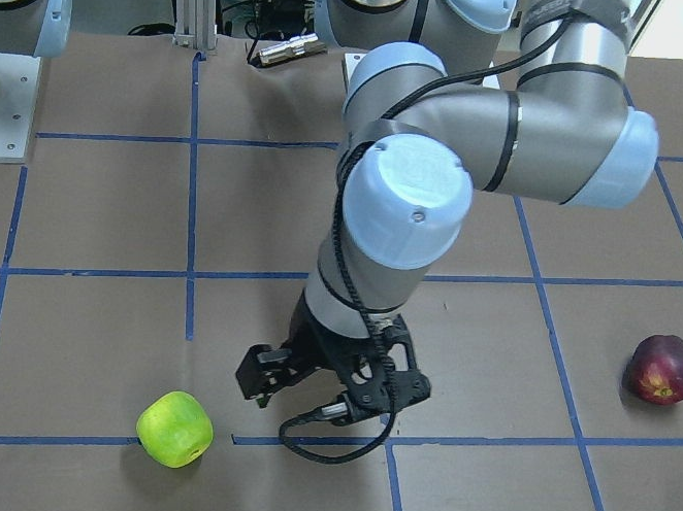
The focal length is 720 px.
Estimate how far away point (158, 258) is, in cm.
98.5
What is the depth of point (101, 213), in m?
1.021
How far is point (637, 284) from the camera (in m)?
0.996
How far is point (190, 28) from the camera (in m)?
1.160
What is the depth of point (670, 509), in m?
0.839
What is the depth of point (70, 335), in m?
0.917
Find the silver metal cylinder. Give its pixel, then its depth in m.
(296, 45), 1.186 m
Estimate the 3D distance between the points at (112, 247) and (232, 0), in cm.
161.1
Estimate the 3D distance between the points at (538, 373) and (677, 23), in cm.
221.9
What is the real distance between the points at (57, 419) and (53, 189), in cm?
36.0
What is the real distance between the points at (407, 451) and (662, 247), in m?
0.516
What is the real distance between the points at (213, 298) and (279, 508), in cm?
29.3
